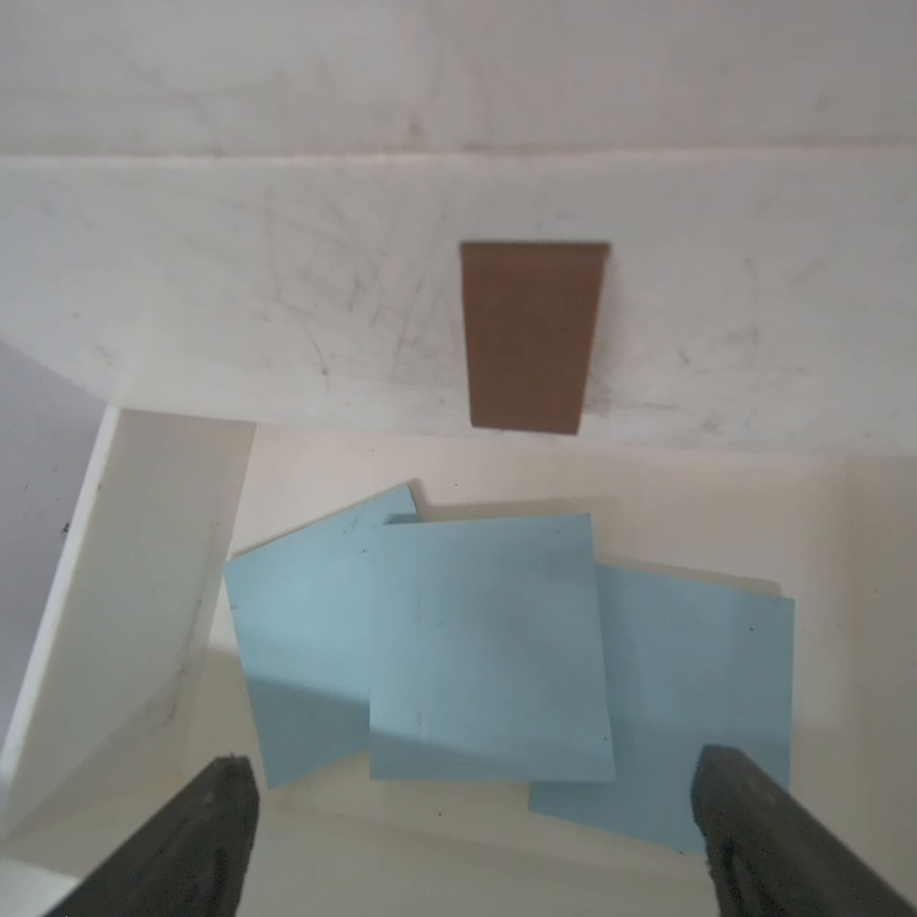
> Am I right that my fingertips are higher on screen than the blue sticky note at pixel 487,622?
no
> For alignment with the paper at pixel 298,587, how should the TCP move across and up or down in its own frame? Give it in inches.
left: 2.2 and down: 1.5
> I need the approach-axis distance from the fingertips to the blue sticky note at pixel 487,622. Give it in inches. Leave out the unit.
2.8
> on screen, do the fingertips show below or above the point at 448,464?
below
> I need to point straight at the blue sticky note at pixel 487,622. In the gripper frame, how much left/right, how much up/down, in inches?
right: 0.5 and down: 1.2
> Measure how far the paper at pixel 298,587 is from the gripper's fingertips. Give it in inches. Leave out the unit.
4.7
